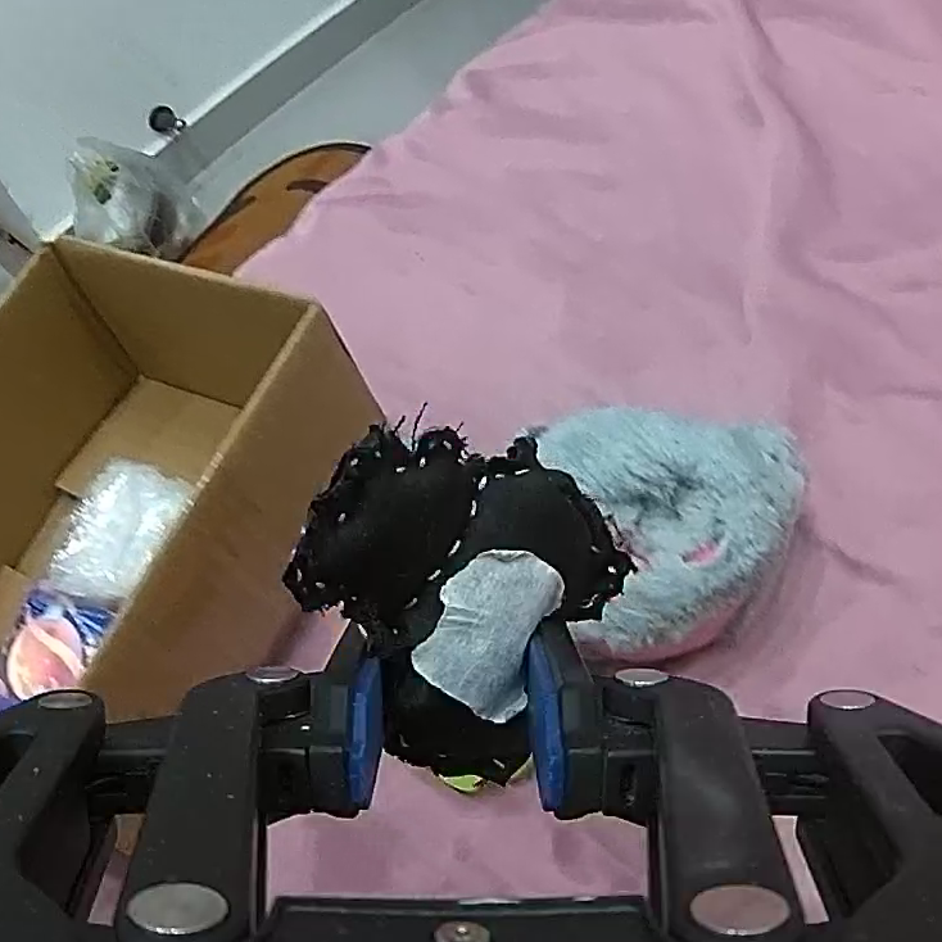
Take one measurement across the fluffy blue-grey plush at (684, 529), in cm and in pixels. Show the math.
Actual span ~ 6.8 cm
Edge pixels: (662, 412), (706, 642)
Span in pixels = sqrt((706 - 662)**2 + (642 - 412)**2) = 234 px
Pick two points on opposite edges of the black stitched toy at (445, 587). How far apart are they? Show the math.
Actual span ~ 3.3 cm
Edge pixels: (310, 513), (530, 634)
Span in pixels = sqrt((530 - 310)**2 + (634 - 513)**2) = 251 px
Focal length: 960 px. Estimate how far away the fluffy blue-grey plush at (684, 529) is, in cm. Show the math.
Distance = focal length * actual span / span in pixels = 960 * 6.8 / 234 = 27.9 cm
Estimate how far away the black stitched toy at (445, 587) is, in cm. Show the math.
Distance = focal length * actual span / span in pixels = 960 * 3.3 / 251 = 12.6 cm
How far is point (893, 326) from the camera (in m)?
0.345
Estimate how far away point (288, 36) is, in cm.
147.1
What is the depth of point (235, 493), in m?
0.294
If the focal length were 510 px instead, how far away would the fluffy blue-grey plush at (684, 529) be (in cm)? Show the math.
Distance = focal length * actual span / span in pixels = 510 * 6.8 / 234 = 14.8 cm
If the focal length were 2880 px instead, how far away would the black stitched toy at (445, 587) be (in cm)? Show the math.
Distance = focal length * actual span / span in pixels = 2880 * 3.3 / 251 = 37.9 cm
